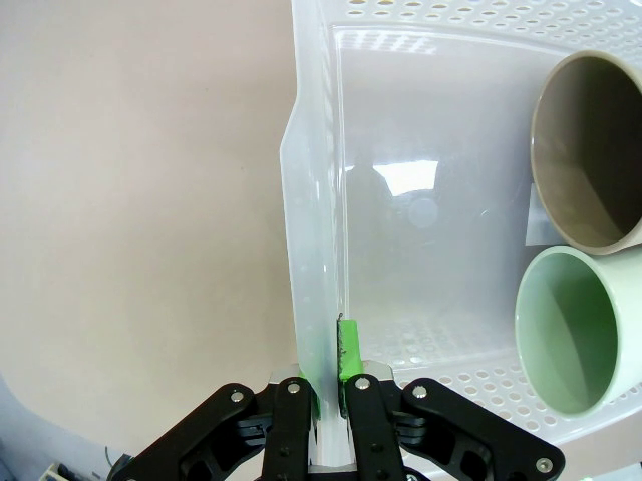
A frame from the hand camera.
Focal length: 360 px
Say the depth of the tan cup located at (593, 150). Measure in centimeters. Looks like 16.5 cm.
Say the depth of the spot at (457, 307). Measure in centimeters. Looks like 21.7 cm.
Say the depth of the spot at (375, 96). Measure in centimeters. Looks like 18.8 cm.
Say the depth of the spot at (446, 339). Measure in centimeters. Looks like 22.5 cm.
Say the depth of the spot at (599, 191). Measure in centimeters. Looks like 17.0 cm.
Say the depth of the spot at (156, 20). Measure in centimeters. Looks like 18.5 cm.
